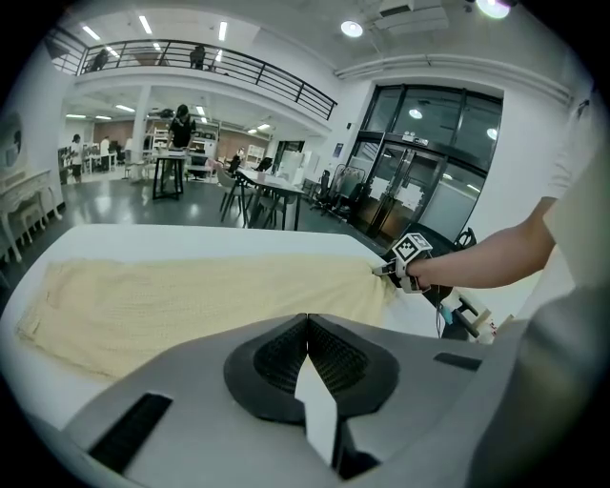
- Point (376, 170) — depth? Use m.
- about 3.407 m
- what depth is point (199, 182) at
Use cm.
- about 332.2 cm
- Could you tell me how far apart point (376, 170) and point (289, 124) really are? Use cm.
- about 334.8 cm
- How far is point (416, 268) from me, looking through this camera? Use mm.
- about 329 mm
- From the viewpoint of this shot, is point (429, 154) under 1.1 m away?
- no
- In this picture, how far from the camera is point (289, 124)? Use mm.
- about 4132 mm
